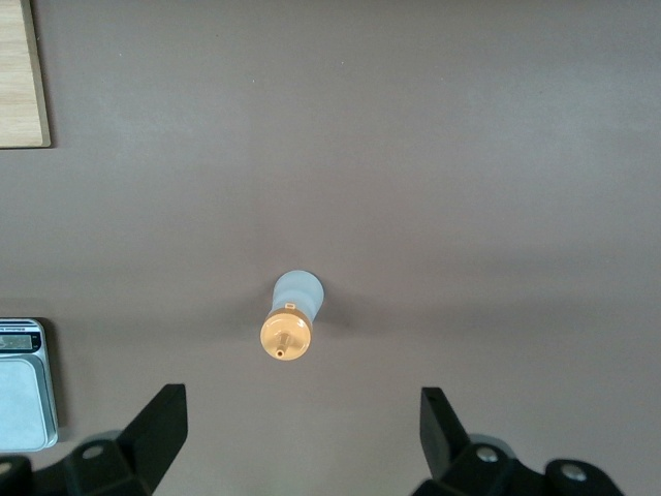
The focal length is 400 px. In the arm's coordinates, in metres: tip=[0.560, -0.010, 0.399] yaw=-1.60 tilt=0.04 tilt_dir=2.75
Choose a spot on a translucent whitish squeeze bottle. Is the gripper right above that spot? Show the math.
Translucent whitish squeeze bottle: at (300, 289)
Where the gripper would land: (326, 247)
Offset right in the image ≈ -0.033 m
Offset up in the image ≈ -0.041 m
Image right, in the arm's axes = (cos(yaw), sin(yaw)) = (cos(-1.60), sin(-1.60)) = (-0.029, -1.000)
Image up, in the arm's axes = (-sin(yaw), cos(yaw)) = (1.000, -0.029)
Move = offset right × image right + offset up × image up = -0.033 × (-0.029, -1.000) + (-0.041) × (1.000, -0.029) = (-0.040, 0.034) m
Target = tip + move = (0.560, -0.010) + (-0.040, 0.034) = (0.520, 0.024) m
Distance to move = √((-0.040)² + 0.034²) = 0.052 m
Lined up (within 0.02 m)? 0.052 ≥ 0.02, so no
